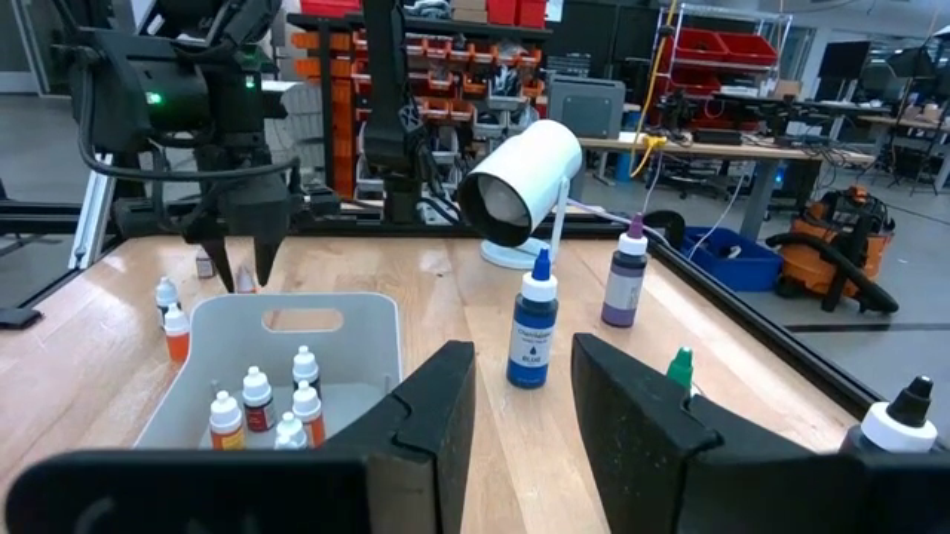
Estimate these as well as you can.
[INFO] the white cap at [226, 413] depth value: 29 centimeters.
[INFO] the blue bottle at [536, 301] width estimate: 3 centimeters.
